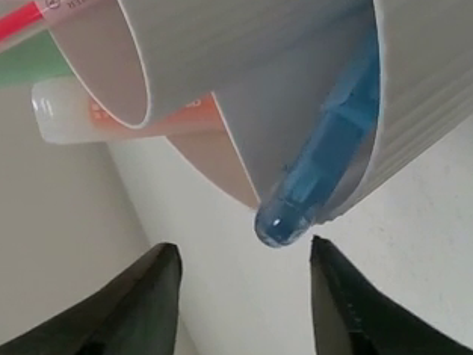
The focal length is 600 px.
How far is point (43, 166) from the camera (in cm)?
67.3
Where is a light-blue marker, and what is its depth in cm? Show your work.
Position in the image: (348, 111)
Opposite edges: (313, 133), (352, 157)
Size in the image = sqrt((352 - 313)^2 + (157 - 133)^2) = 46 px
Real size: about 1.1 cm
Depth = focal length * real size / size in the image = 600 * 1.1 / 46 = 14.3 cm
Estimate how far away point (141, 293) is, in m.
0.10
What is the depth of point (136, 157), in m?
0.61
